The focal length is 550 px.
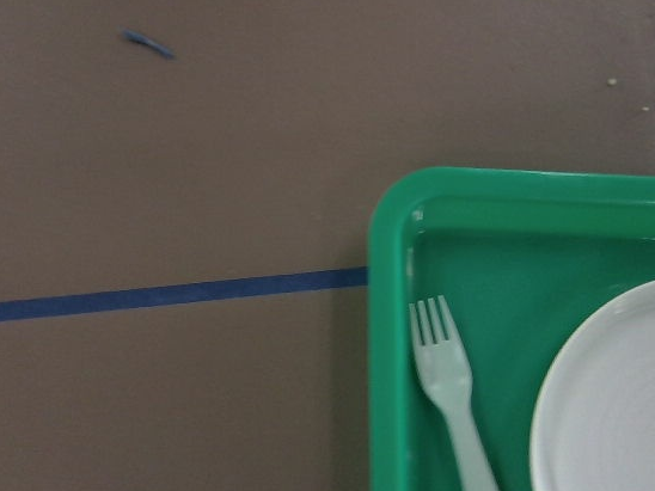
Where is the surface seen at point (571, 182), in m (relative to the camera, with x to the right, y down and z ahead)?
(0.114, -0.030, 0.261)

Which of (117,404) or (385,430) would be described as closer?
(385,430)

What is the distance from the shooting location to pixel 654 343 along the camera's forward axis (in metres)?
0.273

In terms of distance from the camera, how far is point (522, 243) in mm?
286

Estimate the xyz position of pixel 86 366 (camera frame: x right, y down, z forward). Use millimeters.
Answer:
(-124, 62, 282)

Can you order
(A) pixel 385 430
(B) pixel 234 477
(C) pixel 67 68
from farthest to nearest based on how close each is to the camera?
(C) pixel 67 68, (B) pixel 234 477, (A) pixel 385 430

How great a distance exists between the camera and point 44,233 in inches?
11.40

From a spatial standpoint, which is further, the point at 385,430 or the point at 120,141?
the point at 120,141

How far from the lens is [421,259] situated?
28.3 centimetres

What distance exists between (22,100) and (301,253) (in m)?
0.172

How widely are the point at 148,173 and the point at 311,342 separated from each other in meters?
0.124

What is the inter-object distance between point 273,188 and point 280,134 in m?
0.030

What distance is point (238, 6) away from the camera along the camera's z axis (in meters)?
0.308

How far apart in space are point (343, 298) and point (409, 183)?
0.070 m

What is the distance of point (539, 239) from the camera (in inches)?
11.27

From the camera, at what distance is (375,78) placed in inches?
11.99

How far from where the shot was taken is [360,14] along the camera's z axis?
310 mm

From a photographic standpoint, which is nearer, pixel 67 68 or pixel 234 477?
pixel 234 477

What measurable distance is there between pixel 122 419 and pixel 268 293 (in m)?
0.098

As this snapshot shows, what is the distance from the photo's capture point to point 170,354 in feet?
0.931

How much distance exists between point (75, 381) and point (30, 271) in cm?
6.2

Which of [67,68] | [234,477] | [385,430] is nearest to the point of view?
[385,430]

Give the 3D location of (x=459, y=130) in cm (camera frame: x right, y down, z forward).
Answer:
(7.1, -6.2, 30.1)
